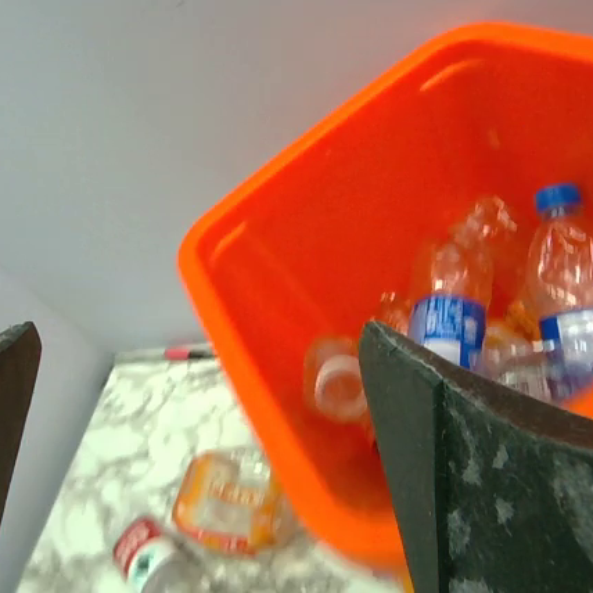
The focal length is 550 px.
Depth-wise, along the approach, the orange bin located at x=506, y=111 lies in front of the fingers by 28.2 cm.
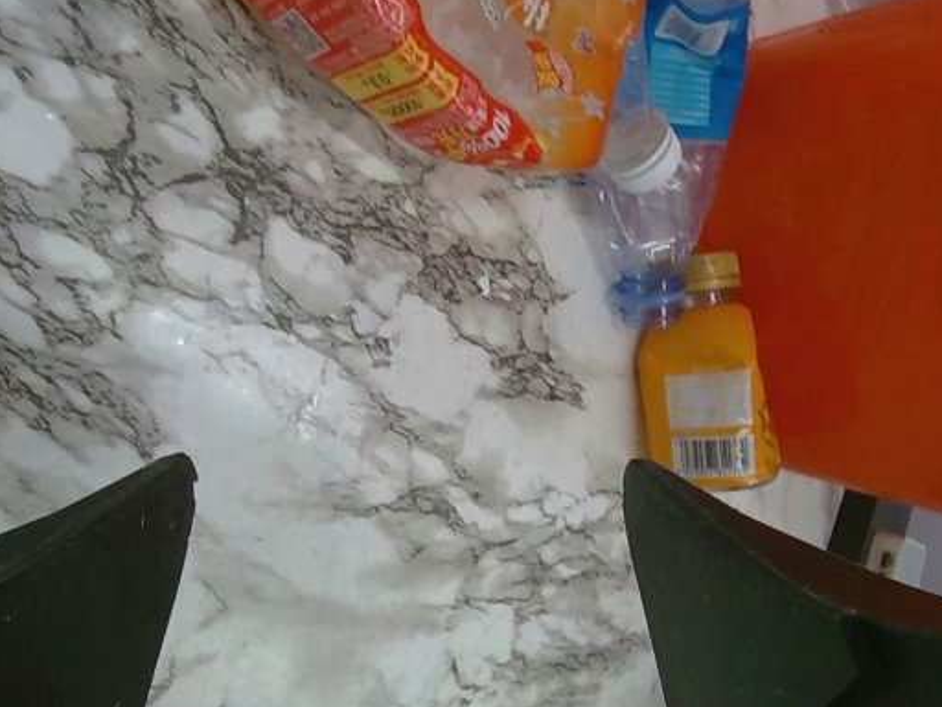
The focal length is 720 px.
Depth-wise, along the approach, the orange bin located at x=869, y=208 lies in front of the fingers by 18.4 cm.
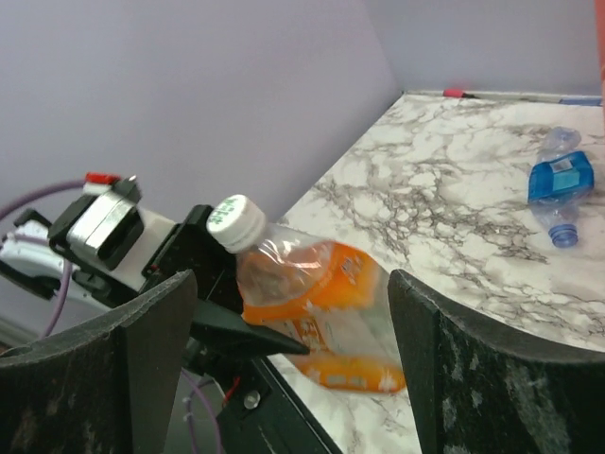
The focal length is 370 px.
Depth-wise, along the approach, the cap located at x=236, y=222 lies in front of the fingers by 5.7 cm.
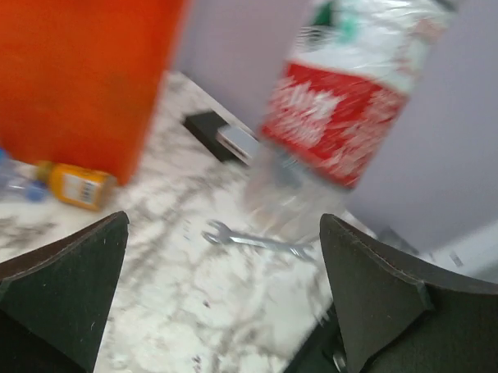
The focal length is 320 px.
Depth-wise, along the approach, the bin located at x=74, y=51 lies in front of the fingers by 30.2 cm.
